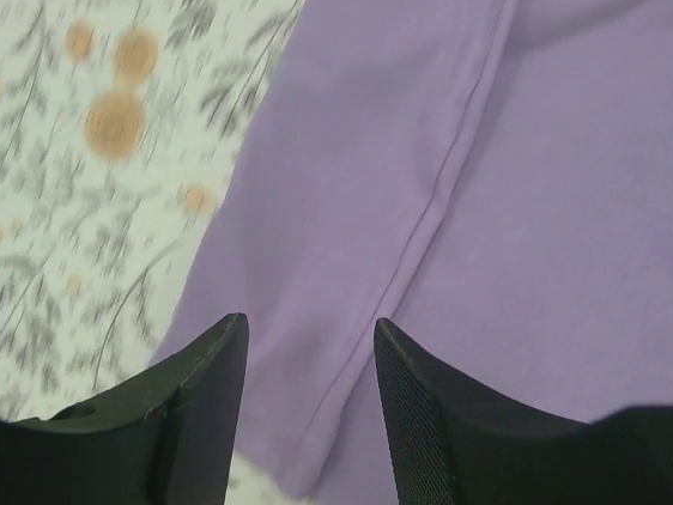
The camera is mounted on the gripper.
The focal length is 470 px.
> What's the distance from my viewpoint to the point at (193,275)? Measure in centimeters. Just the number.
25.2
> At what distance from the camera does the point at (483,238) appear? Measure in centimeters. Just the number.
22.2
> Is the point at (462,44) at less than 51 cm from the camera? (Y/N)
Y.
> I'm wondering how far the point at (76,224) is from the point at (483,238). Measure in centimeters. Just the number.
22.5
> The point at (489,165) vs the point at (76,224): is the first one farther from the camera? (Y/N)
N.
